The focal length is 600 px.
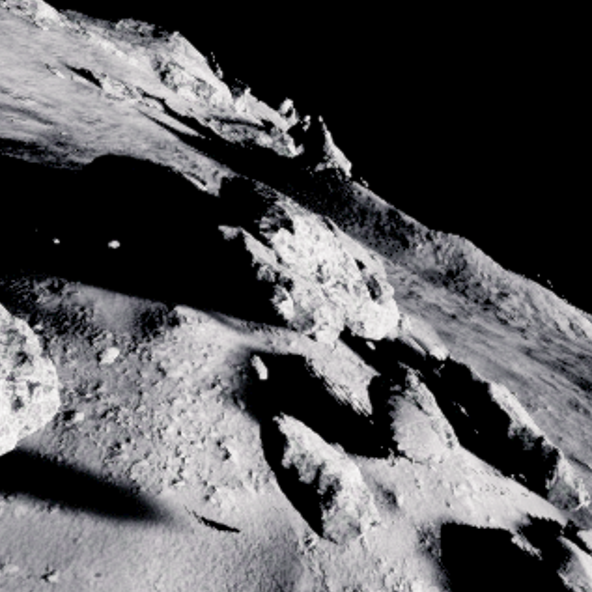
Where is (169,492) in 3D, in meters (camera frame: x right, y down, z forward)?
(-0.61, 0.95, 2.73)

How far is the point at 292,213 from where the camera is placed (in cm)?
450

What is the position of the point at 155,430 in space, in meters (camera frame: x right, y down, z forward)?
(-0.76, 0.74, 3.14)

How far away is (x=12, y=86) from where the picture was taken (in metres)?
28.3

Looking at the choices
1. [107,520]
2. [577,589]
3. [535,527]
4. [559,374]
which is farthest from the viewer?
[559,374]

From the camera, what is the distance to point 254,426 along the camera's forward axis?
3.64 metres

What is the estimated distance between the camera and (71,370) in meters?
3.42

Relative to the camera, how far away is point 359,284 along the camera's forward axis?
5.33 metres

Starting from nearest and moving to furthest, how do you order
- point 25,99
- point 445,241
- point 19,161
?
point 19,161
point 25,99
point 445,241

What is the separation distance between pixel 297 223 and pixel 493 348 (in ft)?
29.4

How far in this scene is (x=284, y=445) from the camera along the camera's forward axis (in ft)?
7.98

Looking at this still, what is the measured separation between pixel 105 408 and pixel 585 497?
15.1ft

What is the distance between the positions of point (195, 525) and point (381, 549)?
3.69 ft

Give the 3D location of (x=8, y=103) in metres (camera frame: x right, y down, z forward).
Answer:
(-11.30, -7.23, 24.87)

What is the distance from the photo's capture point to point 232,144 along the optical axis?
149ft

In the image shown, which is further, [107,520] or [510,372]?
[510,372]

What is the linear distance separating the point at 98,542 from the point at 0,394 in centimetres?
104

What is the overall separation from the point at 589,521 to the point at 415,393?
2.36 m

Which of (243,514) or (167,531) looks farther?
(243,514)

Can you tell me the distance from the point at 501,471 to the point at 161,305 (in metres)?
3.30

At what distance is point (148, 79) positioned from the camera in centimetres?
5098

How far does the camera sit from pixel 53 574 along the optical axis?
2.09 meters

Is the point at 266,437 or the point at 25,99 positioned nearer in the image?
the point at 266,437
